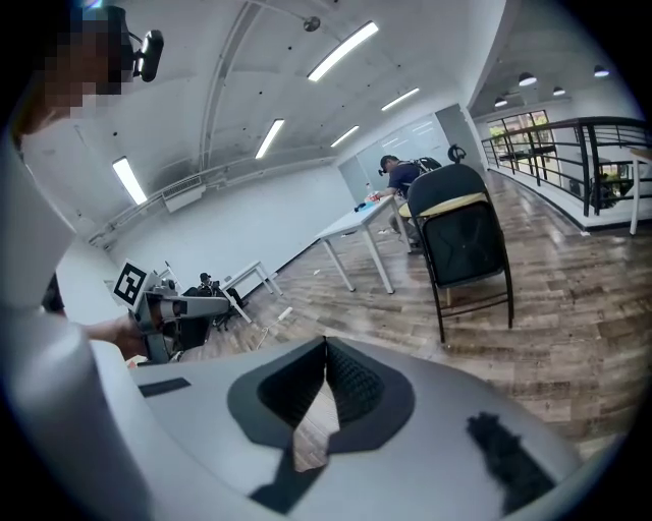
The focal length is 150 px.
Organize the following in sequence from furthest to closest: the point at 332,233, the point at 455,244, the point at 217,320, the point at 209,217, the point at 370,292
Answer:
the point at 209,217, the point at 217,320, the point at 370,292, the point at 332,233, the point at 455,244

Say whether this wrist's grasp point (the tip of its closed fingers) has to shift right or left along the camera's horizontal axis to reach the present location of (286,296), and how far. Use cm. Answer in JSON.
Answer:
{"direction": "left", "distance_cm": 73.0}

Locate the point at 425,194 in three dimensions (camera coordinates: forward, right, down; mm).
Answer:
(714, 521, -368)

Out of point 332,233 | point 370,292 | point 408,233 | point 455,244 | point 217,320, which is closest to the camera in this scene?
point 455,244

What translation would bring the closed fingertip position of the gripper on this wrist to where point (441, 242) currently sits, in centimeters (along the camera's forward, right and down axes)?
(60.6, 60.9, -15.9)

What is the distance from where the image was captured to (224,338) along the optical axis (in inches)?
87.66

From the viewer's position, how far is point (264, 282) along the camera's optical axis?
3.00 m

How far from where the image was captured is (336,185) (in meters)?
5.96

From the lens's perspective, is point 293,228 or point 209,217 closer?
point 209,217

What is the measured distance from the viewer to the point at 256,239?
154.96 inches

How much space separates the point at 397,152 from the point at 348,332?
5909 millimetres

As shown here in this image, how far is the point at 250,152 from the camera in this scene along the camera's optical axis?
363.3 centimetres

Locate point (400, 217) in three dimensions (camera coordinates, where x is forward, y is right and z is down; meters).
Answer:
(1.652, 0.832, -0.527)

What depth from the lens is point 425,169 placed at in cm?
129.5

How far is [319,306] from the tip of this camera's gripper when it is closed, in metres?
1.78

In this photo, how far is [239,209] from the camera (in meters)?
3.71

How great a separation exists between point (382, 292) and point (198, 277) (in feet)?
12.98

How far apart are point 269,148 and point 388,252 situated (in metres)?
4.83

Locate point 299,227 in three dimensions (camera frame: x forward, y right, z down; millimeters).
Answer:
(4777, -979, -1120)

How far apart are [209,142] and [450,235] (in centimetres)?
404.8

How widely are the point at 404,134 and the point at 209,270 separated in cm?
710.5

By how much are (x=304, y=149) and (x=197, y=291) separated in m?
5.32

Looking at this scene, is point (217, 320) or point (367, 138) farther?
point (367, 138)

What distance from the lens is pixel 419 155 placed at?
159.37 inches

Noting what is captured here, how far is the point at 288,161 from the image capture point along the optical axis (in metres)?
4.41

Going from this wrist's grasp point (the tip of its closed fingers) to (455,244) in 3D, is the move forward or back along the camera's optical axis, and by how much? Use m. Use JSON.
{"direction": "forward", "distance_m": 0.571}

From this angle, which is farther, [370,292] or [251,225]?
[251,225]
